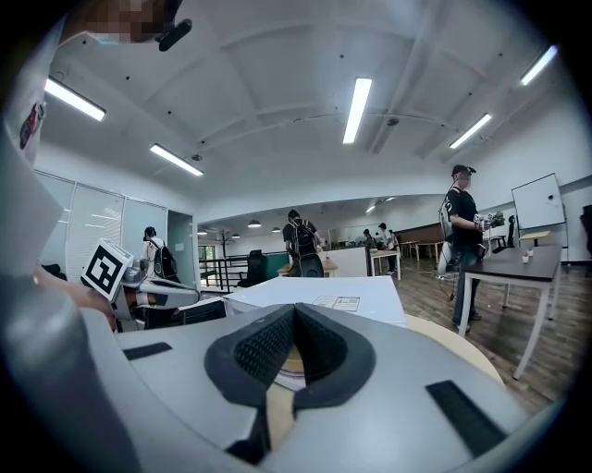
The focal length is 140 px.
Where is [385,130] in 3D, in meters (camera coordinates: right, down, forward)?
(2.030, -2.318, 2.359)

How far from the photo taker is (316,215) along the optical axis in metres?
5.005

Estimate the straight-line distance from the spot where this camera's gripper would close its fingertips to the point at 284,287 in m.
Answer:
0.338

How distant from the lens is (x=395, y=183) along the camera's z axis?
10.001 feet

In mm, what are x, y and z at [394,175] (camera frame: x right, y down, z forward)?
(2646, -1547, 3065)

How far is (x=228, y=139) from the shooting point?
76.40 inches

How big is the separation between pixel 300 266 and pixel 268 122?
297.4cm

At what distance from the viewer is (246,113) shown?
7.175 ft

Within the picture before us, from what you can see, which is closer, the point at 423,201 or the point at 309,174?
the point at 309,174

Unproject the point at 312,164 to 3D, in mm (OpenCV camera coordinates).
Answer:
(469, -1810, 3391)

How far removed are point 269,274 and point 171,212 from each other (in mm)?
3200

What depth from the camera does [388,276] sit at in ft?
1.223

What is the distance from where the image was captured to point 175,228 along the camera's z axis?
346.9 cm

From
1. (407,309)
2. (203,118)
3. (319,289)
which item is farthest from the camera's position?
(203,118)

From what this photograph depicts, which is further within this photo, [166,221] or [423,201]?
[423,201]

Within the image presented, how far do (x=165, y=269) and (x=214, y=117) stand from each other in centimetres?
294.4

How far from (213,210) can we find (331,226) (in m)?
3.956

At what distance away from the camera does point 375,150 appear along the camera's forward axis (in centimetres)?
306.9

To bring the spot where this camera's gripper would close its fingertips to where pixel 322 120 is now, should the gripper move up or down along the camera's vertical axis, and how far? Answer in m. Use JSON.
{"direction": "up", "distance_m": 2.492}

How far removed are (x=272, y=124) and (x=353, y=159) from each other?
2191mm

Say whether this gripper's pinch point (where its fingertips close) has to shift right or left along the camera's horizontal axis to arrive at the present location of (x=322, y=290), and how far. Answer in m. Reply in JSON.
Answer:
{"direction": "right", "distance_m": 0.082}

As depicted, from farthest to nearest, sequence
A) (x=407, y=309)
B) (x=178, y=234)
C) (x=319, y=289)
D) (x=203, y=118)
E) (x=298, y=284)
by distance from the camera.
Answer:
1. (x=178, y=234)
2. (x=203, y=118)
3. (x=407, y=309)
4. (x=298, y=284)
5. (x=319, y=289)

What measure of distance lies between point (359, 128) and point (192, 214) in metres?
5.032

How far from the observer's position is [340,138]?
2946 millimetres

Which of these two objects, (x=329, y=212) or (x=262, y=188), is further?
(x=329, y=212)

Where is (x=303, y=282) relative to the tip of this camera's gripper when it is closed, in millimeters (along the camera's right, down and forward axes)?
(40, 111, 357)

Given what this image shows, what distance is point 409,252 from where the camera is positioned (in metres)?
4.859
